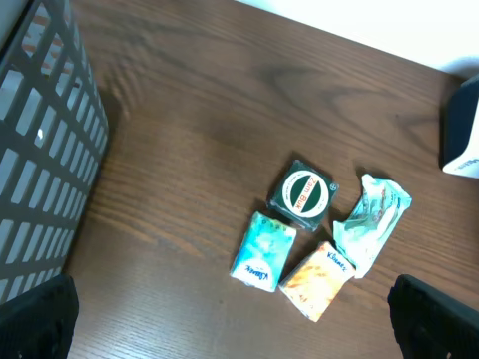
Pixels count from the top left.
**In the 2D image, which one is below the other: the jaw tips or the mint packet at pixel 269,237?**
The jaw tips.

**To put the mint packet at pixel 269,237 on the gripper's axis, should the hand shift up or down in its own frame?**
Down.

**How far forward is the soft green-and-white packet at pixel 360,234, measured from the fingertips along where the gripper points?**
~228 mm.

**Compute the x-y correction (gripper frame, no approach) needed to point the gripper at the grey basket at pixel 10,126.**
Left 111 mm / up 25 mm.

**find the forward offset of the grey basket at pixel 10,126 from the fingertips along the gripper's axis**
~87 mm.

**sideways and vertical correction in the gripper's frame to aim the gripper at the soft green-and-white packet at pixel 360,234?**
Right 145 mm / down 143 mm.

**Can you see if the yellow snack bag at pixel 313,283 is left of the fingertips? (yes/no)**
No.

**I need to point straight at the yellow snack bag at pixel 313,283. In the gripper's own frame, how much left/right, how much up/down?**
Right 90 mm / down 184 mm.

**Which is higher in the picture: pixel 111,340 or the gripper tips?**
The gripper tips.

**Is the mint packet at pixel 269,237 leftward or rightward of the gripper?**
Right.

